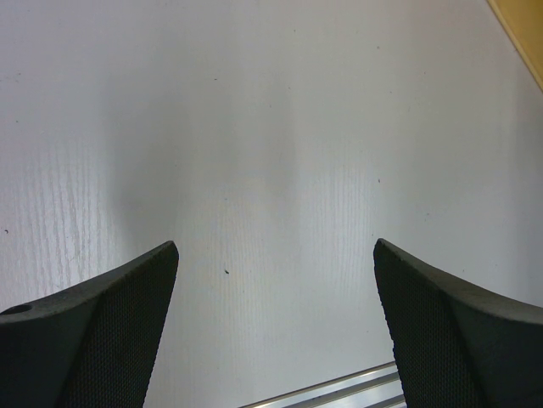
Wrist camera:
**Question:** What's the length of the vector from the spot at <47, 270> to the spot at <200, 274>?
A: 0.014 m B: 0.111 m C: 0.028 m D: 0.056 m
**Answer:** B: 0.111 m

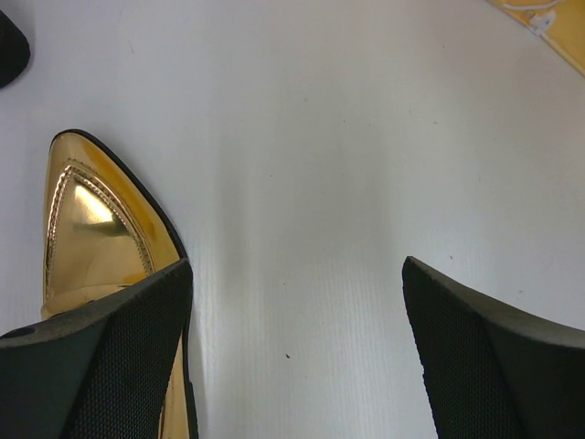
**Question:** What's the length of the vector from the spot at <446, 291> to the spot at <150, 80>?
A: 0.614 m B: 0.168 m C: 0.321 m D: 0.088 m
**Answer:** C: 0.321 m

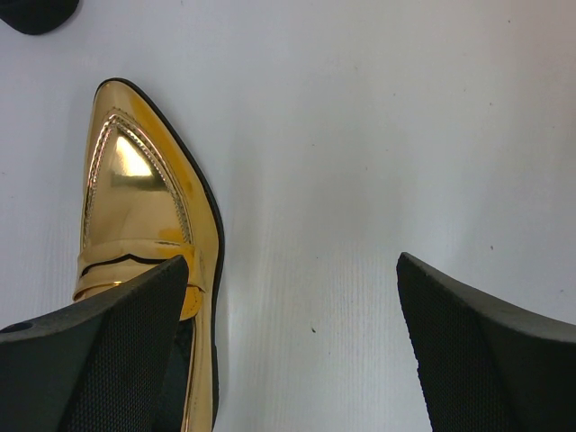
**Question:** What's the length of the vector from the spot at <47, 249> to the spot at <180, 103>?
A: 0.331 m B: 0.164 m C: 0.081 m
**Answer:** B: 0.164 m

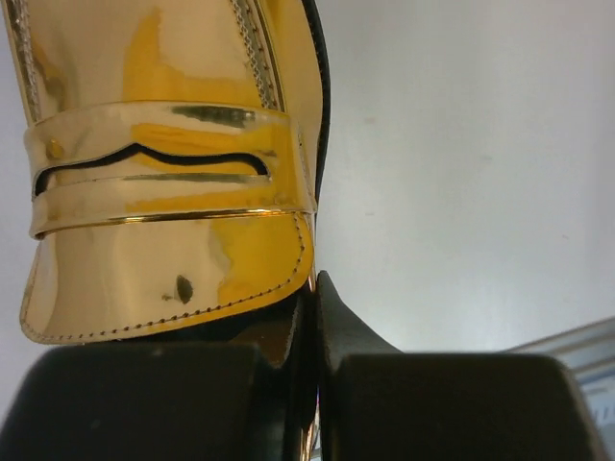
**Question:** What's the length of the vector from the spot at <18, 287> to the spot at <139, 220>?
A: 0.082 m B: 0.123 m C: 0.186 m
**Answer:** C: 0.186 m

